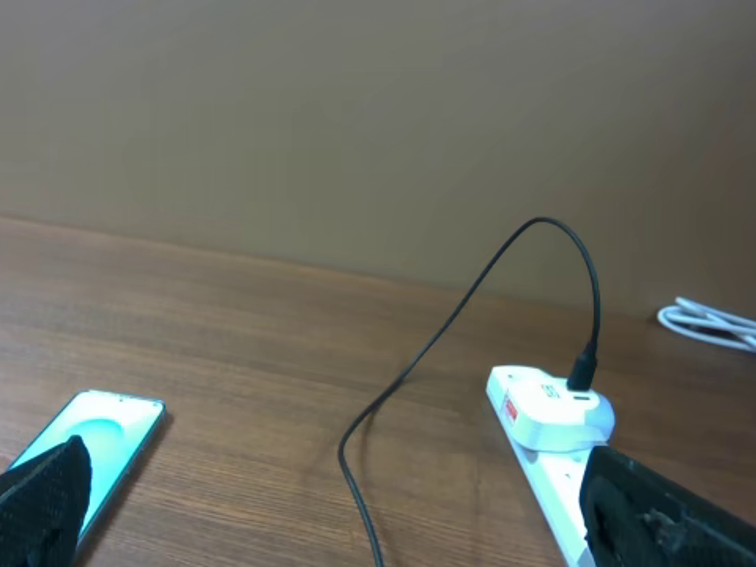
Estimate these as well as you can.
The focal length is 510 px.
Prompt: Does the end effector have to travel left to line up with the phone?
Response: yes

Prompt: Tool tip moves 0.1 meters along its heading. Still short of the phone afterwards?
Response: yes

